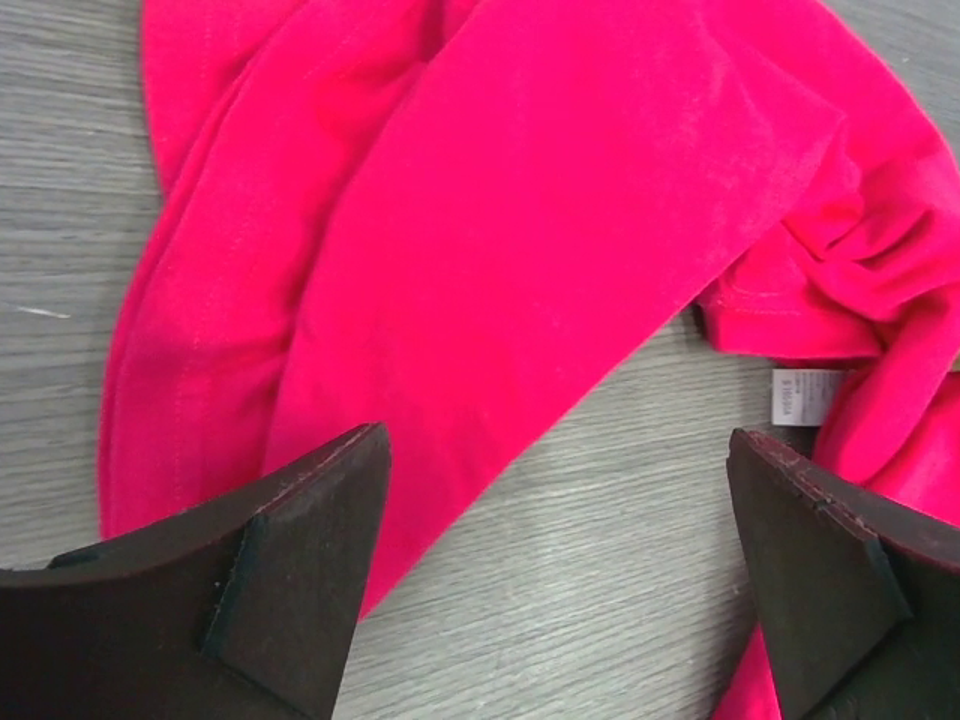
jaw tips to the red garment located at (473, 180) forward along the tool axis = 76 mm
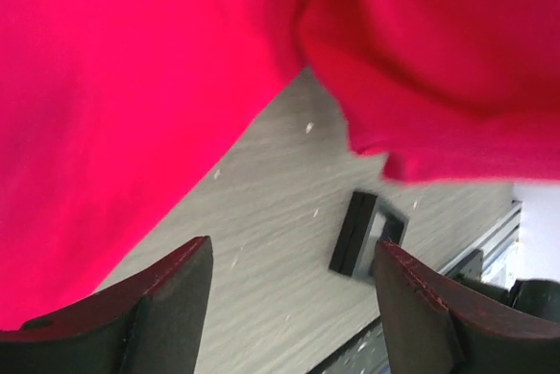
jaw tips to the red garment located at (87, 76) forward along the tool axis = 61 mm
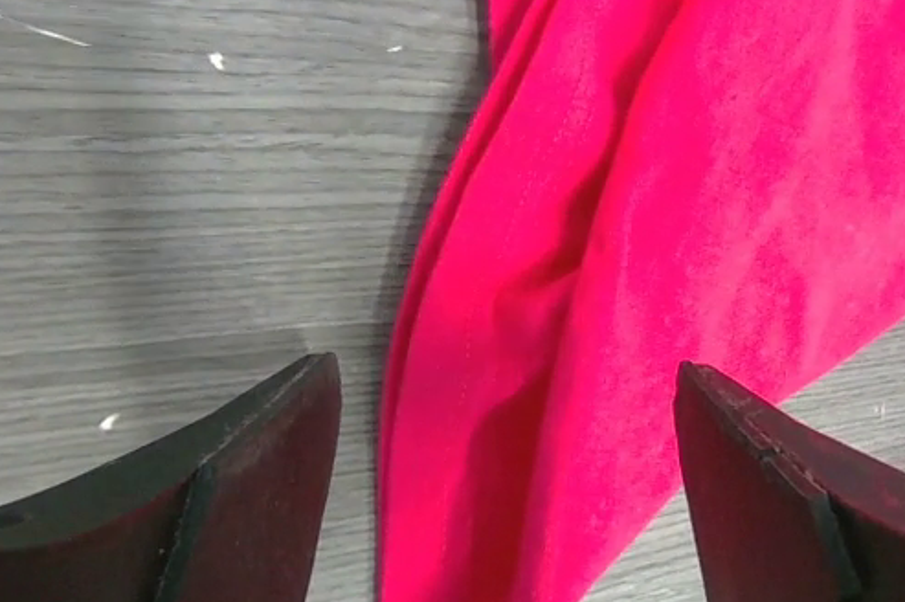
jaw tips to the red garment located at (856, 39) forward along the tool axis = 80 mm
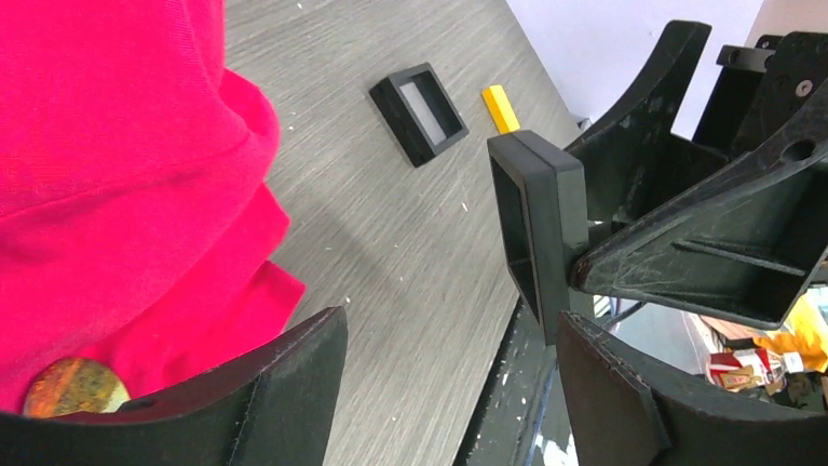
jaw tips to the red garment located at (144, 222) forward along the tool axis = 26 mm
